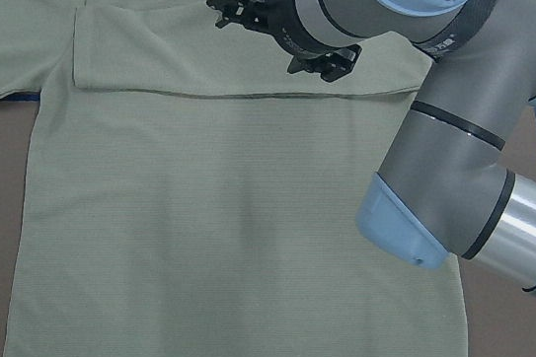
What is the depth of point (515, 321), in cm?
79.7
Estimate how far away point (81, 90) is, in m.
0.896
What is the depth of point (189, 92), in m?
0.896
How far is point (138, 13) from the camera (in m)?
0.929
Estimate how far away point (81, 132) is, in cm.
87.6
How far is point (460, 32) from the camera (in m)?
0.477
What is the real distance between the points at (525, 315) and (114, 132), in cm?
54.2
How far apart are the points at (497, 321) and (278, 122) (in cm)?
35.5
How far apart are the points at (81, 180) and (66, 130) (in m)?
0.074
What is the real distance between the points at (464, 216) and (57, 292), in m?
0.498
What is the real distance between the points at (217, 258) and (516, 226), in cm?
40.5
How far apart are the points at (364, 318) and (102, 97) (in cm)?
43.0
